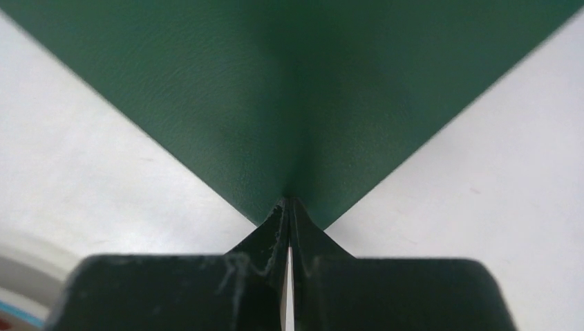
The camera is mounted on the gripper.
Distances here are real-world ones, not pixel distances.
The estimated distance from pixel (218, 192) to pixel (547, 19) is sixteen centimetres.
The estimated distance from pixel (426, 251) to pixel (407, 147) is six centimetres.
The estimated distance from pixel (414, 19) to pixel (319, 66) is four centimetres.
